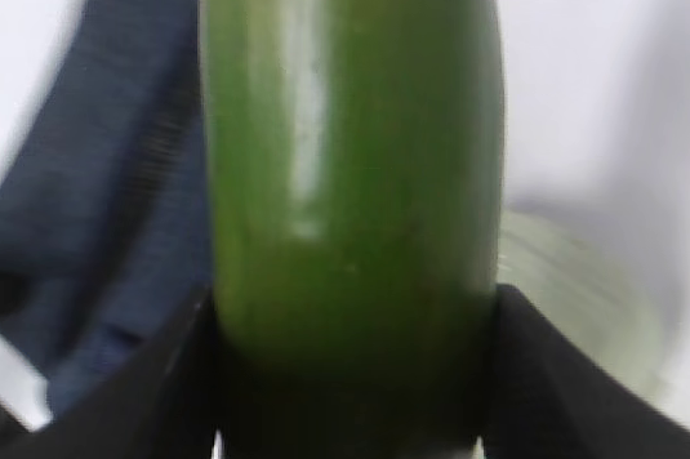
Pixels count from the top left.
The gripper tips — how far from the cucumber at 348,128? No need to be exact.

5 cm

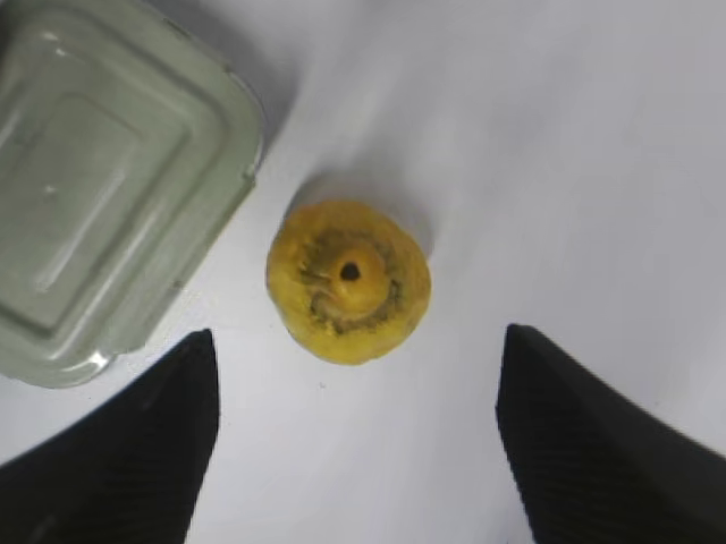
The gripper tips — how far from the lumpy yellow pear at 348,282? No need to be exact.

7 cm

